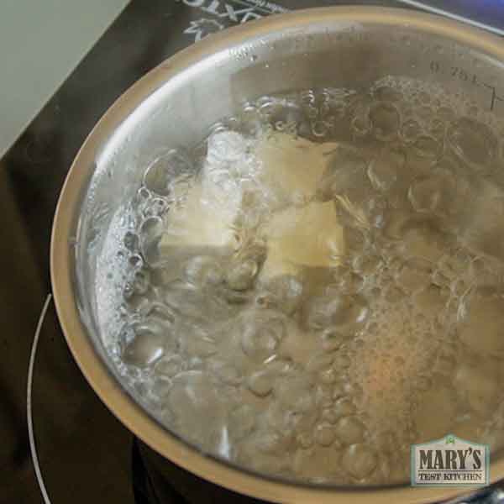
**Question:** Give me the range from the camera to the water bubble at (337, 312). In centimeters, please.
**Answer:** The distance from the camera to the water bubble at (337, 312) is 35.6 cm.

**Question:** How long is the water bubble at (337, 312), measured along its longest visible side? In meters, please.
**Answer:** Based on the photo, the length of the water bubble at (337, 312) is estimated at 0.019 m.

